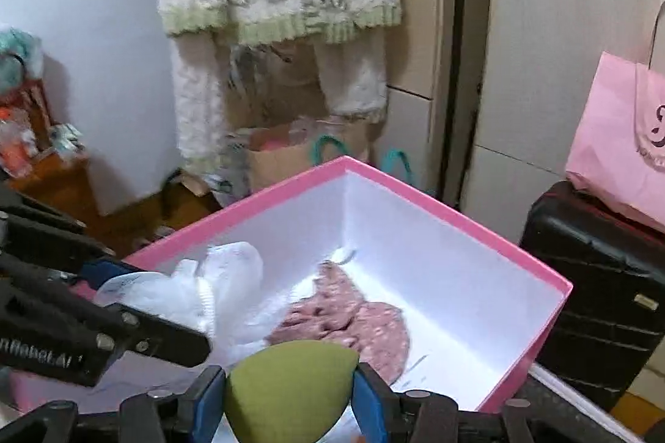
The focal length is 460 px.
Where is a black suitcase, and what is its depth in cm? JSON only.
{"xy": [629, 275], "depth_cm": 62.4}
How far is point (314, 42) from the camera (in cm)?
92.5
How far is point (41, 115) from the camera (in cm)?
102.1
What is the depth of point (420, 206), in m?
0.318
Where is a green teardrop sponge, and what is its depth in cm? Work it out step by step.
Pixel: (286, 394)
Opposite edges: (230, 423), (356, 366)
Span in the image = sqrt((356 - 230)**2 + (423 - 366)**2) = 138 px
Real span ~ 4.4 cm
Depth = focal length * real span / span in the image = 460 * 4.4 / 138 = 14.7 cm
